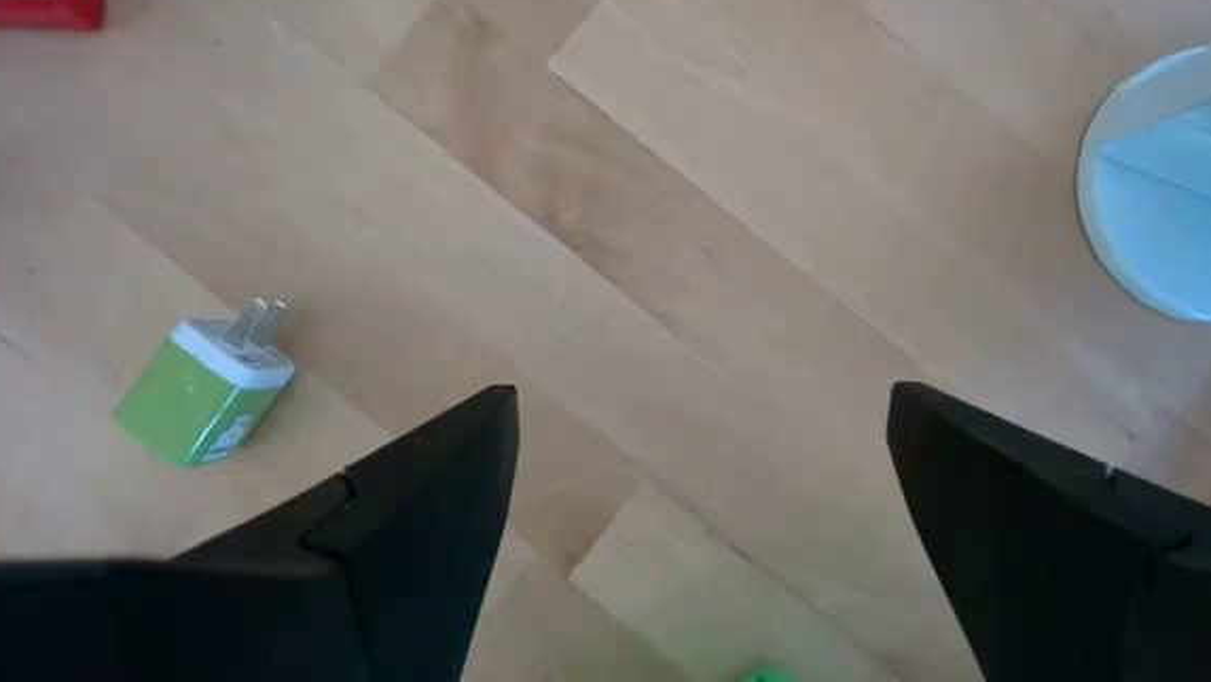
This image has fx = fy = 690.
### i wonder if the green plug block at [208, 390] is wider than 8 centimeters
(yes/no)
no

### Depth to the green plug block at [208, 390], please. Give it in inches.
about 8.5 inches

